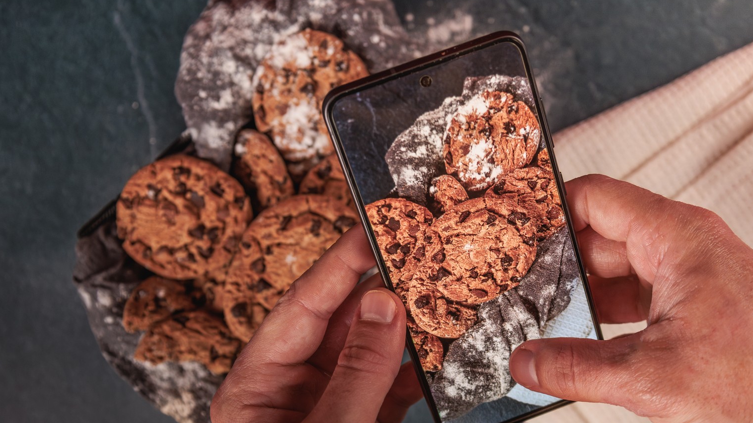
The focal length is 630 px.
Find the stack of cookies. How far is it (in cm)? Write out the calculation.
Position in the image: (239, 212)
Edges: (151, 364), (342, 43)
Apparent size = sqrt((342 - 151)**2 + (364 - 43)**2) = 374 px
True size ~ 19.1 cm
Distance from the camera = focal length * true size / apparent size = 630 * 19.1 / 374 = 32.2 cm
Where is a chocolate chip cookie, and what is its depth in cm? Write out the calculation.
Position in the image: (300, 94)
Edges: (291, 170), (316, 31)
Apparent size = sqrt((316 - 291)**2 + (170 - 31)**2) = 141 px
True size ~ 7.2 cm
Distance from the camera = focal length * true size / apparent size = 630 * 7.2 / 141 = 32.2 cm
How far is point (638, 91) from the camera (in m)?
0.366
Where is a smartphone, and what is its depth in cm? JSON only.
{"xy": [466, 221], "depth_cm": 24.3}
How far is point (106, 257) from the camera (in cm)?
34.3
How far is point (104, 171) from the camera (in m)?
0.370
